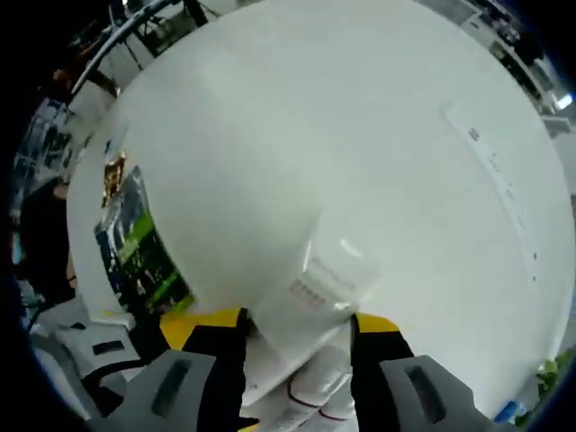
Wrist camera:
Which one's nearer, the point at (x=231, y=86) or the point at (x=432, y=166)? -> the point at (x=432, y=166)
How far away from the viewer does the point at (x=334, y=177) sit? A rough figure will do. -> 13 cm
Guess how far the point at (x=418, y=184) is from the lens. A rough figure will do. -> 12 cm
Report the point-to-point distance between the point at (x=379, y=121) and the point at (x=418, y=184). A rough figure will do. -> 6 cm
